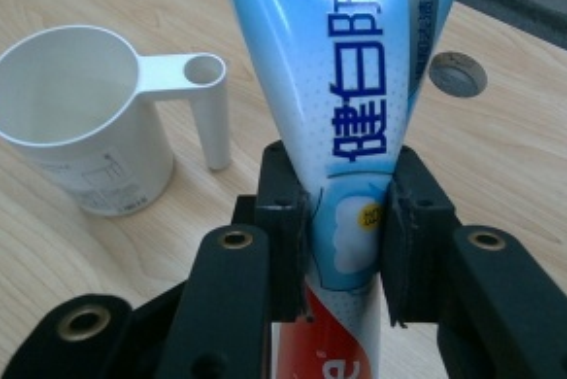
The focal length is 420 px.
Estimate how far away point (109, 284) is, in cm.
24.9
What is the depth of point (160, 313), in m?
0.067
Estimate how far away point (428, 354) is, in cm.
23.9
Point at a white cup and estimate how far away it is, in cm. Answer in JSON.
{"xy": [76, 121], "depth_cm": 25.9}
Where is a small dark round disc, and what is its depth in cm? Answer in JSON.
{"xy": [457, 74], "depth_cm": 35.7}
